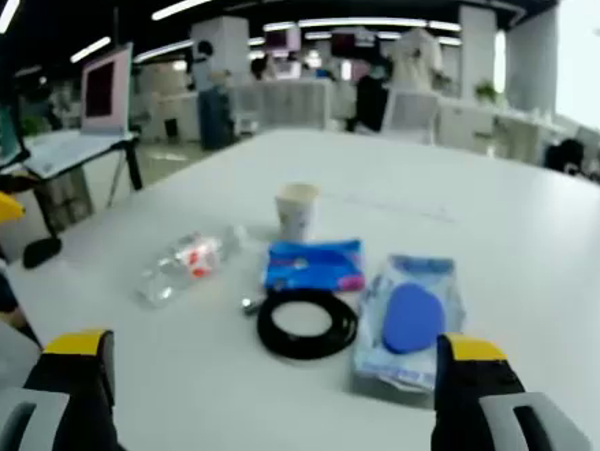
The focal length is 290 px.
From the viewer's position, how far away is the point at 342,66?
3072 millimetres

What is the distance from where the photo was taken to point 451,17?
13.050 feet

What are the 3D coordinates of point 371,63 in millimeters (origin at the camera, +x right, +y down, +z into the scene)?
(872, -1855, 2933)

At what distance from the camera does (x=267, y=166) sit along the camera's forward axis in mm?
805

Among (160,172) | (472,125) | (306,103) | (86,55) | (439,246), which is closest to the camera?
(439,246)

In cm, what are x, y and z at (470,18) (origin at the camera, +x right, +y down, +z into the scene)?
(326.0, -363.5, 357.3)

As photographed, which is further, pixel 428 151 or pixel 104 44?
pixel 104 44

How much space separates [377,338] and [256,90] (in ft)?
5.308

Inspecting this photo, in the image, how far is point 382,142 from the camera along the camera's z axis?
101.1 cm

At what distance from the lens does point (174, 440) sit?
188 mm

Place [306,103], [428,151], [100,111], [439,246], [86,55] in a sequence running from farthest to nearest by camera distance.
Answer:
[86,55], [306,103], [428,151], [100,111], [439,246]

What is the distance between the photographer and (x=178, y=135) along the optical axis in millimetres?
4580

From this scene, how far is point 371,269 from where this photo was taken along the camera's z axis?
40.5cm

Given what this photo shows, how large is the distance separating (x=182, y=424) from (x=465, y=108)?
3260 millimetres

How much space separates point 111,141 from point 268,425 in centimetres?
68.7

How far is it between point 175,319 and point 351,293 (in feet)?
0.737

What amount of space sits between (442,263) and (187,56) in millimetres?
6231

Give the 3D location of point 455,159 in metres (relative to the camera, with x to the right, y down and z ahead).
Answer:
(0.531, -0.214, 0.863)

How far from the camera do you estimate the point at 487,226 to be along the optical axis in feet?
1.624

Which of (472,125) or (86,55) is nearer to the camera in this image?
(472,125)

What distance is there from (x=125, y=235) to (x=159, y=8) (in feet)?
18.657

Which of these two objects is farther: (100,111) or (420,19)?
(420,19)

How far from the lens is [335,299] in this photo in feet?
1.133
